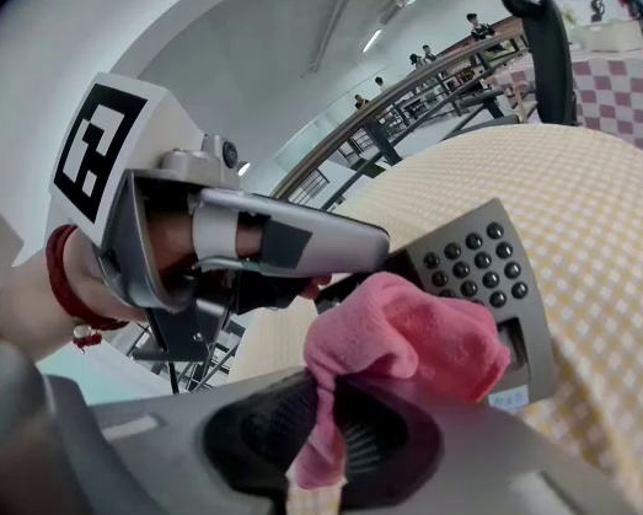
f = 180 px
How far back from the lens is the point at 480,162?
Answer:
That's 293 millimetres.
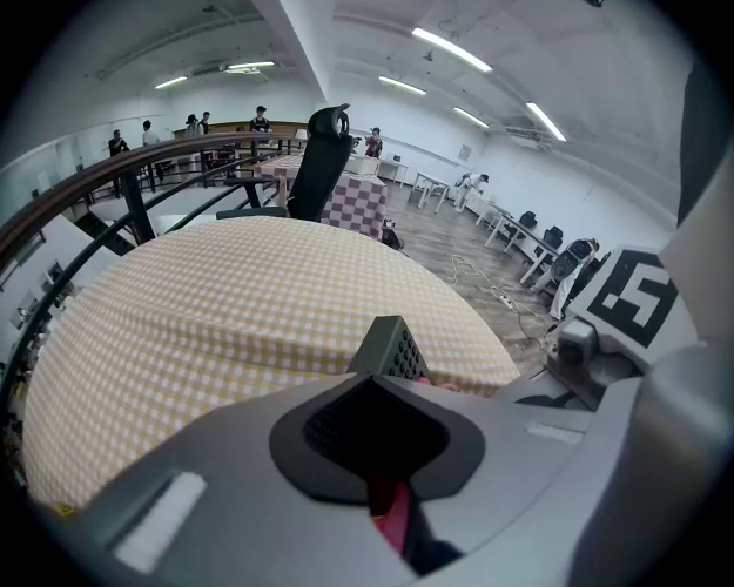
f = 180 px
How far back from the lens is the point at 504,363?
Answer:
That's 319 millimetres.
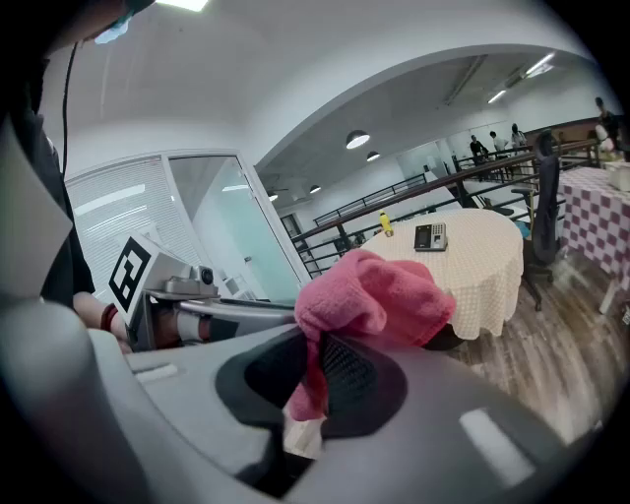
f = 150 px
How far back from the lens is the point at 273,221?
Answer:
That's 2148 millimetres.
